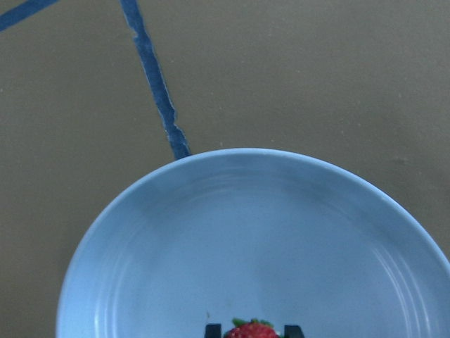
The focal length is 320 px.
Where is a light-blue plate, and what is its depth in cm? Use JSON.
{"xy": [275, 236], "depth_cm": 17.0}
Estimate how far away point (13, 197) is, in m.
0.204
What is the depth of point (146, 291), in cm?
18.2
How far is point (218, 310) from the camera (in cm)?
17.7
